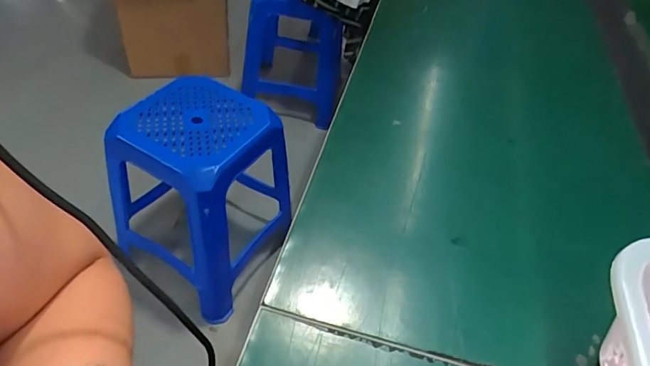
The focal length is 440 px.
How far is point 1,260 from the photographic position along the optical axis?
21.6 cm

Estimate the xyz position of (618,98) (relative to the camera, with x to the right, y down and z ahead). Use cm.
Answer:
(49.4, -14.2, 73.9)

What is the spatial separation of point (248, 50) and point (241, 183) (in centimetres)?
43.2

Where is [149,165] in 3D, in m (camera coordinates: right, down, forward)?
(-0.303, -0.030, 0.759)

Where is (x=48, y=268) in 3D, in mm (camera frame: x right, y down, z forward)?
(-157, 48, 248)

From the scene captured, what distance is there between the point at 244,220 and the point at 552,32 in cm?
86.9

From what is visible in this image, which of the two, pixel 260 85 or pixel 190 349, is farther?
pixel 260 85

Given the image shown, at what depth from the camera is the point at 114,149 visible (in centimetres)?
77.6

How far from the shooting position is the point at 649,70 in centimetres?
69.7

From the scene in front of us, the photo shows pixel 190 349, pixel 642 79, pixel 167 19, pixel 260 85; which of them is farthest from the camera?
pixel 260 85

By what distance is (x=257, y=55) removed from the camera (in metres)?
1.261

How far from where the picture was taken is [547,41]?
107.6 centimetres

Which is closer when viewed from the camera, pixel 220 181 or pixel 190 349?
pixel 220 181

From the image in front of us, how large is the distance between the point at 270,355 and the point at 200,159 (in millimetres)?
529

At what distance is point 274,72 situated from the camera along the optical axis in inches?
50.51

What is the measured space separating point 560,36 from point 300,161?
0.818 m

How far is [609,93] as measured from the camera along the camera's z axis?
29.26 inches

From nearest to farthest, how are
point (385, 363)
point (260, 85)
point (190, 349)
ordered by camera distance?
point (385, 363), point (190, 349), point (260, 85)

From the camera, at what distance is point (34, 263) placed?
0.780 feet

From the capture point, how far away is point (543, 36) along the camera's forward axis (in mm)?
1056

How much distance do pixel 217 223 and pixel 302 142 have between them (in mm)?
672

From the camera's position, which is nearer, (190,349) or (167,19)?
(190,349)

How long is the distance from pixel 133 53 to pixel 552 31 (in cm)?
110.1
